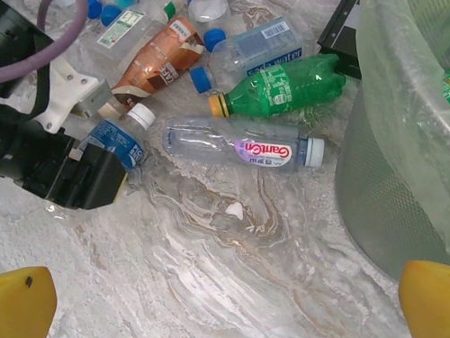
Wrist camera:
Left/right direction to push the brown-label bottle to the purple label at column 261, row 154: right.
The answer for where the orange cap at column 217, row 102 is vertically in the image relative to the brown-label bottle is down.
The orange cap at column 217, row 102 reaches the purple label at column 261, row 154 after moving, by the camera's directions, 1.9 inches to the right, 2.4 inches down and 1.5 inches back.
